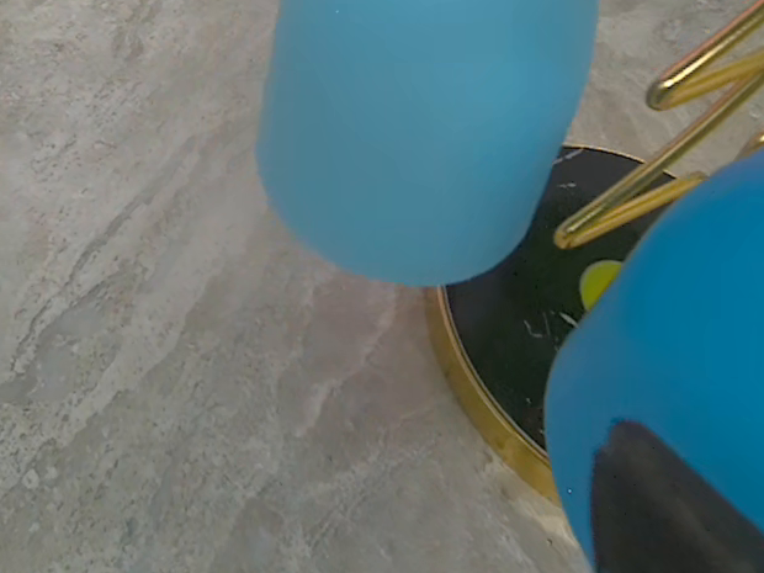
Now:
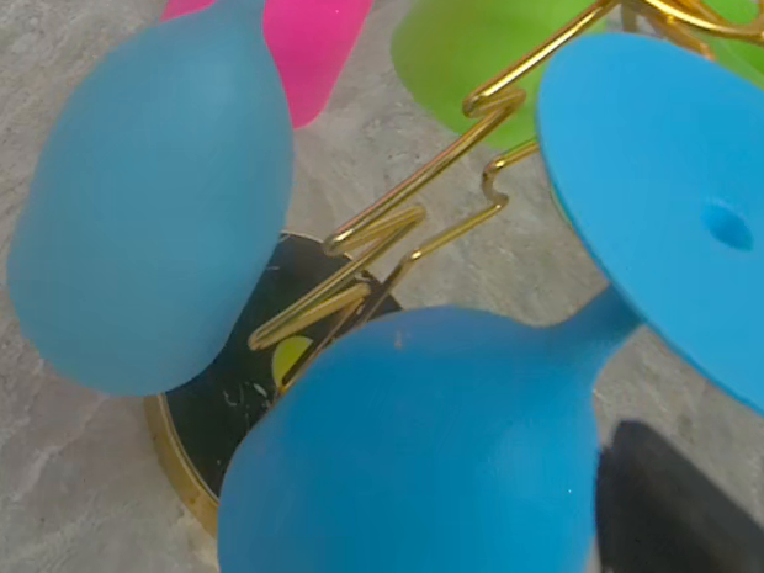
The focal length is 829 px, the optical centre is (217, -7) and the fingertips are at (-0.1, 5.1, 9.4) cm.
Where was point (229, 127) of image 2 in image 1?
out of view
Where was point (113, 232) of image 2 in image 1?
[376, 72]
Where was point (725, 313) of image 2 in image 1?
out of view
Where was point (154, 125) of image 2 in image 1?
out of view
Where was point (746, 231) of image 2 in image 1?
out of view
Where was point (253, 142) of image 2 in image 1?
out of view
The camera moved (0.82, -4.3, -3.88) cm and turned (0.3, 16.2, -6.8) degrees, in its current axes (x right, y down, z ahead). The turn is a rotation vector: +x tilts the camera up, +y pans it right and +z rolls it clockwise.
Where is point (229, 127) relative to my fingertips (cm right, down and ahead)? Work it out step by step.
Match in image 1: out of view, so can't triangulate
Estimated depth ≈ 22.2 cm
Right of the camera ≈ 0.3 cm
Down from the camera ≈ 3.3 cm
Offset = (right, down, depth) − fingertips = (0.3, 3.3, 22.2) − (-0.1, 5.1, 9.4) = (0.4, -1.8, 12.8) cm
Between the fingers? no
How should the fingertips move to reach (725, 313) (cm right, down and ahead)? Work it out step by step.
Match in image 1: out of view, so can't triangulate
Estimated depth ≈ 12.7 cm
Right of the camera ≈ 7.8 cm
Down from the camera ≈ 4.6 cm
Offset = (right, down, depth) − fingertips = (7.8, 4.6, 12.7) − (-0.1, 5.1, 9.4) = (7.9, -0.5, 3.3) cm
Between the fingers? no
